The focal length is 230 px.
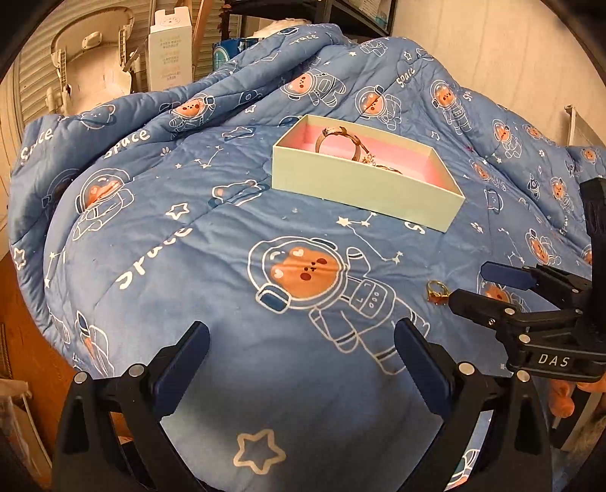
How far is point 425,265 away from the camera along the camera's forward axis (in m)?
0.18

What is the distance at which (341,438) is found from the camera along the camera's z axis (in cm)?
8.8

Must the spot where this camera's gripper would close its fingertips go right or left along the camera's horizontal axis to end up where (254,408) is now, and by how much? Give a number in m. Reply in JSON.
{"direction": "left", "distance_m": 0.023}

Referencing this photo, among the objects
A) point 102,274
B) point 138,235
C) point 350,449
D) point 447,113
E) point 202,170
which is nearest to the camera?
point 350,449

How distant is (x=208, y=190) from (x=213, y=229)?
61 millimetres

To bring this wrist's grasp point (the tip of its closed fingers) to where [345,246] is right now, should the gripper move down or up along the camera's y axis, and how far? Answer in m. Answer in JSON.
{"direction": "up", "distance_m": 0.042}

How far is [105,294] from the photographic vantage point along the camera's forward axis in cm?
11.8

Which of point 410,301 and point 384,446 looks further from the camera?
point 410,301

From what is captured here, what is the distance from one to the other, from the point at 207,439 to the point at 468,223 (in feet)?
1.11

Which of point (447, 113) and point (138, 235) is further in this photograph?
point (447, 113)

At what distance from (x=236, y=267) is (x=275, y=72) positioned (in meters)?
0.39

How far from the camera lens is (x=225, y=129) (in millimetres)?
331

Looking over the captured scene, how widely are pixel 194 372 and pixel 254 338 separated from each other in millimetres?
41

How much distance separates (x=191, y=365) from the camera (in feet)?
0.28

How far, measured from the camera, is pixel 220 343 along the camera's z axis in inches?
4.56

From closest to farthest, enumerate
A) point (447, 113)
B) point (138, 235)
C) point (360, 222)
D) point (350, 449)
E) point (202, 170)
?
1. point (350, 449)
2. point (138, 235)
3. point (360, 222)
4. point (202, 170)
5. point (447, 113)

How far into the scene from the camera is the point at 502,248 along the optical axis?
230 mm

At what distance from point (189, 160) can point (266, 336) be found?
237 mm

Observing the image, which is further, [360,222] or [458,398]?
[360,222]

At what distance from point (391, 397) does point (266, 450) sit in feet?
0.24

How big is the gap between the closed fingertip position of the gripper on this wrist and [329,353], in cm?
2.7

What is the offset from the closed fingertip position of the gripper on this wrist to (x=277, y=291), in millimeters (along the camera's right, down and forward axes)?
(-15, -12, 15)

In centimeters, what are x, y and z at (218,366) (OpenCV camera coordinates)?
(-4.4, 5.9, 10.7)

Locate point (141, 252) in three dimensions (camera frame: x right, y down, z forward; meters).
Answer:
(-0.122, -0.002, 0.146)

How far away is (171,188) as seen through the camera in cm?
20.5

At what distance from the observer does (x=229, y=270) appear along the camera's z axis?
0.15 meters

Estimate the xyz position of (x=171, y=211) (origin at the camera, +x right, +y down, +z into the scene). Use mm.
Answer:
(-119, -39, 184)
